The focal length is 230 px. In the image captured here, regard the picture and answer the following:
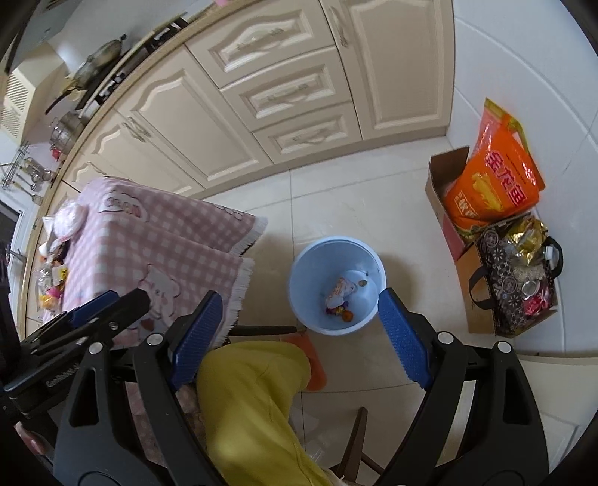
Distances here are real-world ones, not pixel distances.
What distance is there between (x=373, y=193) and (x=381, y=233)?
173 millimetres

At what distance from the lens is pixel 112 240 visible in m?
0.208

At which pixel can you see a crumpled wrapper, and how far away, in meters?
[339,291], 0.753 meters

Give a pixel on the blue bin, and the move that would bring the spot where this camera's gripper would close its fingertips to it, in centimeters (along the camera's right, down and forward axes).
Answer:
[299,269], offset (-0.3, 6.7, 48.3)

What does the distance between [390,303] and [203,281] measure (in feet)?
1.082

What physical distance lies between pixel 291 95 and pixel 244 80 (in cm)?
17.0

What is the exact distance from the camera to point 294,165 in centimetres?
104.1

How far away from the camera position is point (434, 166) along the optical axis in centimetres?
66.7

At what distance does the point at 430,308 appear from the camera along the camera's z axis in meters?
0.653

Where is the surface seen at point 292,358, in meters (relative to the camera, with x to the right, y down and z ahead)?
(-0.019, 0.298, 0.480)

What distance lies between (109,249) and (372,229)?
0.804 m

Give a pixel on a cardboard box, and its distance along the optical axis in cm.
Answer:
(445,194), 69.5 cm

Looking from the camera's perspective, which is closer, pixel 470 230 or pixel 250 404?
pixel 250 404

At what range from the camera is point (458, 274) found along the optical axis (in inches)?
25.46

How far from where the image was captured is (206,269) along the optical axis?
357mm

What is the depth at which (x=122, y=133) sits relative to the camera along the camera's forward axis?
2.285ft

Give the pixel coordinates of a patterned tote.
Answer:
(512, 284)

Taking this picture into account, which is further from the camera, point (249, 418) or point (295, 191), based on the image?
point (295, 191)

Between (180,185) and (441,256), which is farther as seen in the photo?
(180,185)

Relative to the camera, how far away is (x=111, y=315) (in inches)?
3.80

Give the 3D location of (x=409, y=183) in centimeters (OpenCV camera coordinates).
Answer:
(44.1, -19.3, 85.0)

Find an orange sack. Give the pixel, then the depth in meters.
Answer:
(493, 176), 0.454 meters
